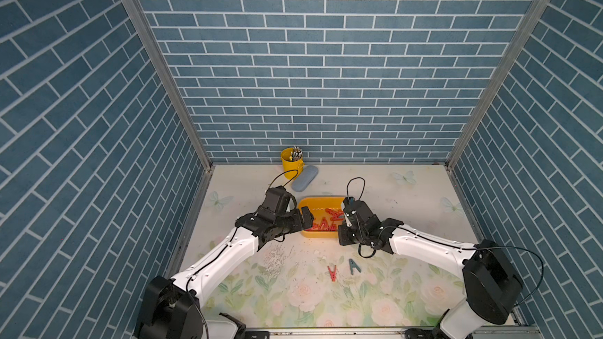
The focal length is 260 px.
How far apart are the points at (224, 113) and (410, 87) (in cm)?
74.8
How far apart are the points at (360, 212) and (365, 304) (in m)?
0.35
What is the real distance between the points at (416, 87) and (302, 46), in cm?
45.1
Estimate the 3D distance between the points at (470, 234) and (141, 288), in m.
1.19
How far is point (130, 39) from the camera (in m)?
0.76
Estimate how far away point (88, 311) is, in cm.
62.1
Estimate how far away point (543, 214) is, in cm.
75.9
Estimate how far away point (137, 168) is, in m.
0.79
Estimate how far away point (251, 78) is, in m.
0.94
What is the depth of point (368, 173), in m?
1.21
